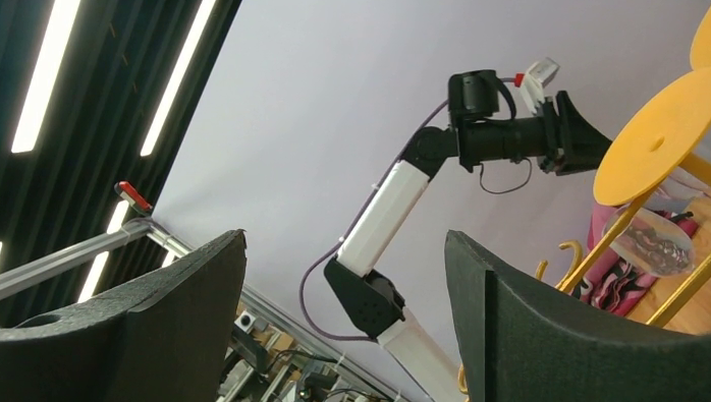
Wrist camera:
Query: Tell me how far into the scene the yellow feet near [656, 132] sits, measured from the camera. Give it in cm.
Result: 20.6 centimeters
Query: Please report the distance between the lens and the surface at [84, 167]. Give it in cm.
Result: 250.8 centimeters
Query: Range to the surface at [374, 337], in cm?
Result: 65.0 centimeters
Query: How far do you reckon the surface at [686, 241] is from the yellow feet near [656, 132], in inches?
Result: 16.4 inches
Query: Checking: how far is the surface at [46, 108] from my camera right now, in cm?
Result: 203.5 centimeters
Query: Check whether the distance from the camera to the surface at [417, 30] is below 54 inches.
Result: yes
